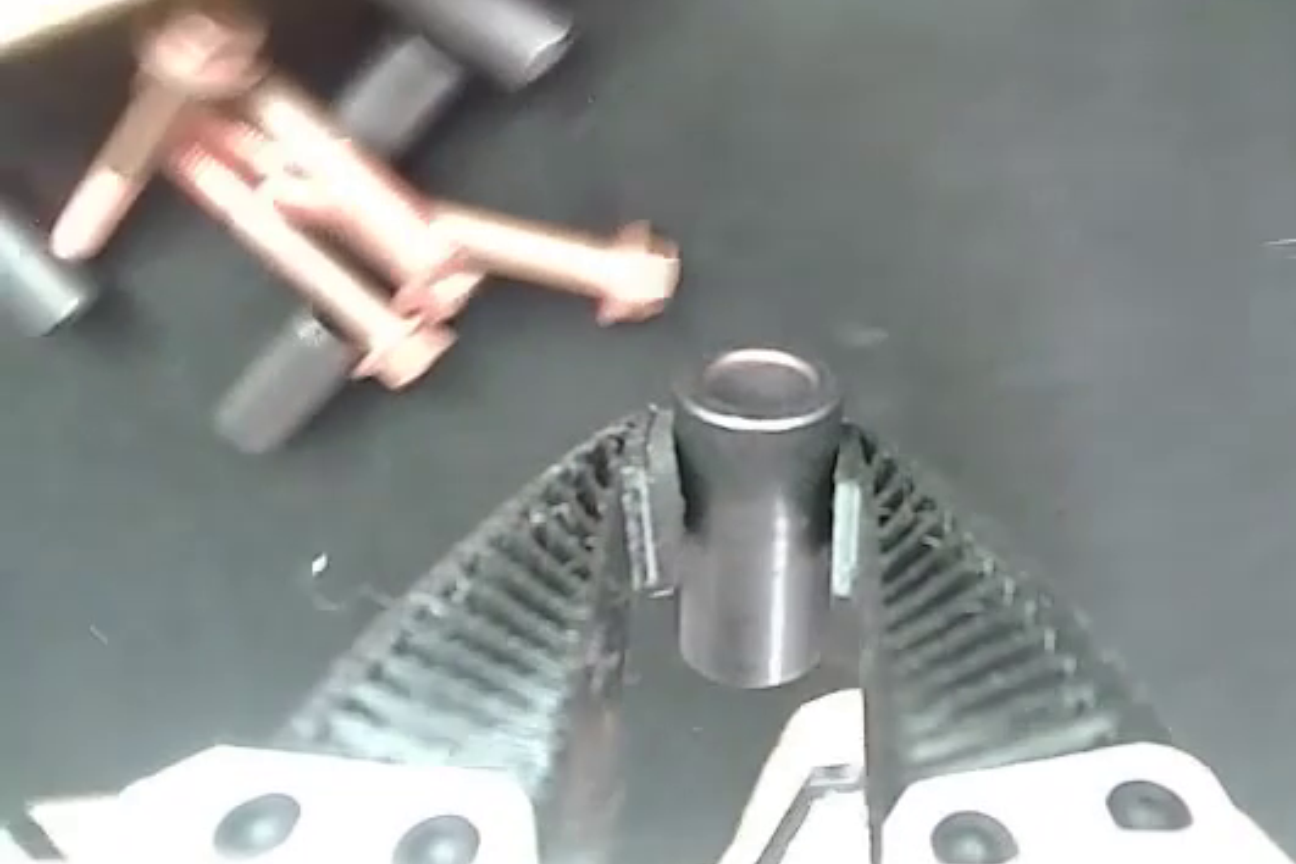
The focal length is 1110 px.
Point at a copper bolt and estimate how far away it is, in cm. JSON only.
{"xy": [399, 345], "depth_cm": 23.2}
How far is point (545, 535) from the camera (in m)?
0.108
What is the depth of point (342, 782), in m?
0.076
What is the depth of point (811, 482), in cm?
12.8
